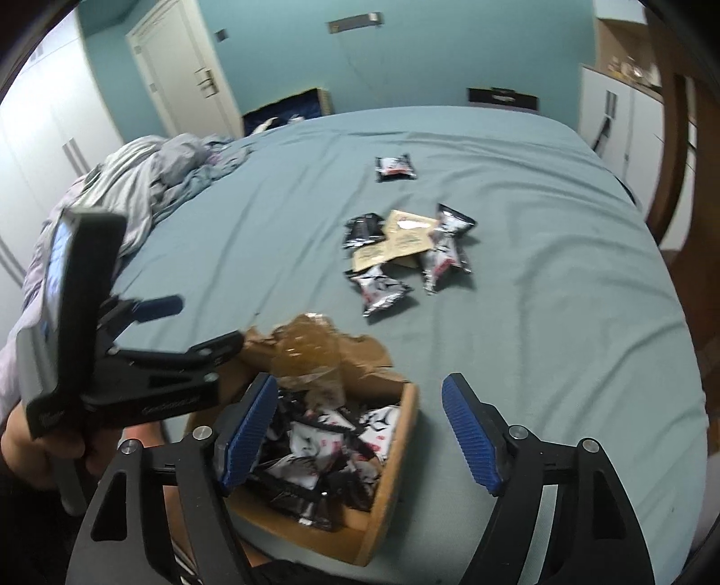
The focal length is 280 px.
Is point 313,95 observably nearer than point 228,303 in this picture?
No

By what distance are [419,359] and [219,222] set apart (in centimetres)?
48.1

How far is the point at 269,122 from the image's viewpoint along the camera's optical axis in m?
1.43

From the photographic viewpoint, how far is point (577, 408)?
7.21 inches

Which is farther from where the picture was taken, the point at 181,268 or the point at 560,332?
the point at 181,268

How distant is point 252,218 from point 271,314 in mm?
246

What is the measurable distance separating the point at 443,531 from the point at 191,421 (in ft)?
0.75

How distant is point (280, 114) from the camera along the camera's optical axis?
1.54 meters

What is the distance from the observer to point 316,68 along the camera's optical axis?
1.30 m

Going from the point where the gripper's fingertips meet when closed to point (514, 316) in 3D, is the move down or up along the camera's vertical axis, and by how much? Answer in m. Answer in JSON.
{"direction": "up", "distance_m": 0.025}

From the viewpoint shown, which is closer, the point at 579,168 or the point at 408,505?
the point at 408,505

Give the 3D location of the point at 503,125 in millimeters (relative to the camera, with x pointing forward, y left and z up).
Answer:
(552, -385, 483)

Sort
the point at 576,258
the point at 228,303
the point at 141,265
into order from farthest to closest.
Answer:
the point at 141,265, the point at 228,303, the point at 576,258

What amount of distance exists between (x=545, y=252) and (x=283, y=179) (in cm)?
52.6

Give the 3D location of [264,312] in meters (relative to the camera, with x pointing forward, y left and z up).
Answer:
(0.334, 0.119, -0.009)

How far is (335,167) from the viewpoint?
0.53 metres

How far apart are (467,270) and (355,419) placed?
18.3 centimetres

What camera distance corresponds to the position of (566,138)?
1.586ft

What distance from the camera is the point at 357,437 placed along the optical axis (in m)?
0.20

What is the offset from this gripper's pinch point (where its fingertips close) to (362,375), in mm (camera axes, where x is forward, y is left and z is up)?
(60, -1, -12)

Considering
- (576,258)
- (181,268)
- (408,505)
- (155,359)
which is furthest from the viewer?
(181,268)

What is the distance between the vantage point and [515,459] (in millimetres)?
63

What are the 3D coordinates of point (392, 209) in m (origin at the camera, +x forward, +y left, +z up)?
(0.397, -0.049, 0.145)

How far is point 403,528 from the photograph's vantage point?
0.557 ft

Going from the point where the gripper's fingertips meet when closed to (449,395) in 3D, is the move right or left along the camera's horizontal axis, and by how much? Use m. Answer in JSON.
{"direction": "right", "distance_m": 0.037}

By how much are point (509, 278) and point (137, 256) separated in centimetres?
81.1

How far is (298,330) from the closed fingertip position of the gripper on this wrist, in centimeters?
7.5
